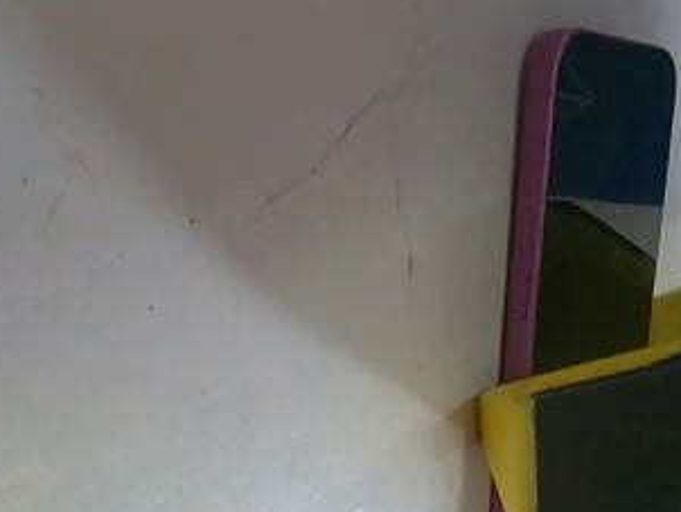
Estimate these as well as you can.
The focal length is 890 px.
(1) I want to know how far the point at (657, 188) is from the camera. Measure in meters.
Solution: 0.249
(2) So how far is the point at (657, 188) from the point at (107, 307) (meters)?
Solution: 0.176
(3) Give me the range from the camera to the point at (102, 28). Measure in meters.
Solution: 0.120
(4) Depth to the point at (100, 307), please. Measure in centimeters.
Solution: 12.5
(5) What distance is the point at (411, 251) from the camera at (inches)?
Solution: 7.2
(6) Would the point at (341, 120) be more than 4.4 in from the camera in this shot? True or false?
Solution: true
